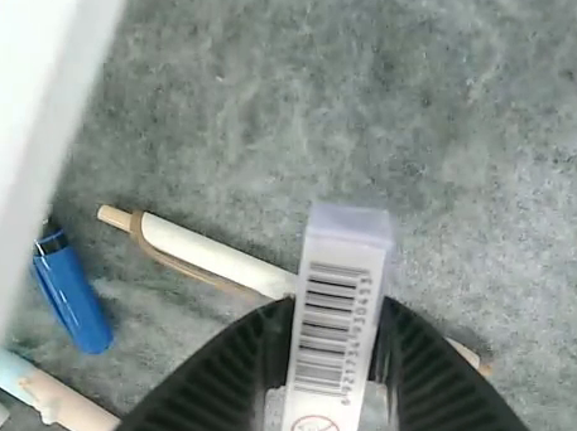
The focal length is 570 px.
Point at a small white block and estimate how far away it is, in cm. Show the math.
Position in the image: (342, 255)
Edges: (292, 342), (370, 355)
Size in the image = √((370 - 292)² + (355 - 342)²) = 79 px
True size ≈ 1.7 cm
Distance from the camera = focal length · true size / size in the image = 570 · 1.7 / 79 = 12.3 cm
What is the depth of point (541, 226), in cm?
18.7
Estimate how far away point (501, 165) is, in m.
0.18
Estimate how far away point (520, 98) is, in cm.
17.2
